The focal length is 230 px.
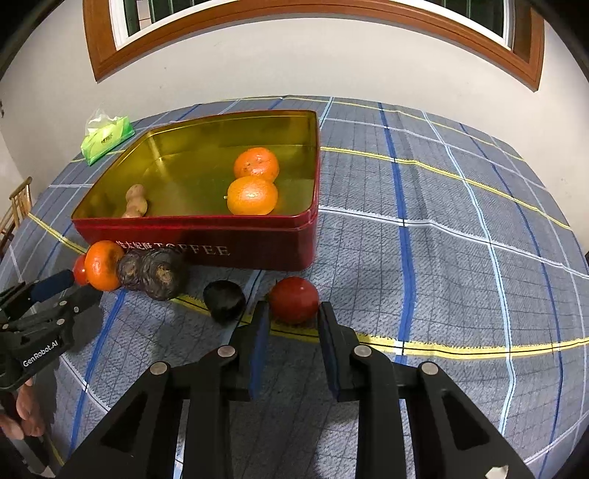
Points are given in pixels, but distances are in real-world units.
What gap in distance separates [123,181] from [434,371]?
33.1 cm

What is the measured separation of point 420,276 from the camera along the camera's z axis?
146 millimetres

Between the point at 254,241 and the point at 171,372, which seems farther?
the point at 254,241

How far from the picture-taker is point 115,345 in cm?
12.0

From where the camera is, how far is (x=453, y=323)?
0.403 feet

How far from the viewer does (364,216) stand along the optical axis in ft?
0.61

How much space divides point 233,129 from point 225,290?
0.21m

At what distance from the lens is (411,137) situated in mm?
287

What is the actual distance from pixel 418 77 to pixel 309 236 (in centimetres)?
60.2

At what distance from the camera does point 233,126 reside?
24.0cm

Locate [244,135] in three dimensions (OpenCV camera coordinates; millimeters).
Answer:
(-61, -142, 251)

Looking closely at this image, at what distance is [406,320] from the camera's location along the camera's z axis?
12.8 cm

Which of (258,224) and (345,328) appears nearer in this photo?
(345,328)

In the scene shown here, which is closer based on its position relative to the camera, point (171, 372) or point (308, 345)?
point (171, 372)

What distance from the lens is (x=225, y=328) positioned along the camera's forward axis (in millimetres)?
133

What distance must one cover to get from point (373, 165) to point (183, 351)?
0.25 metres

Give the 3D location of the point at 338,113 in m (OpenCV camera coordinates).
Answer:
(0.079, -0.240, 0.340)

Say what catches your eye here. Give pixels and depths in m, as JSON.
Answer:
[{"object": "tomato", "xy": [293, 299], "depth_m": 0.116}, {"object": "tin", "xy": [221, 247], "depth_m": 0.141}]
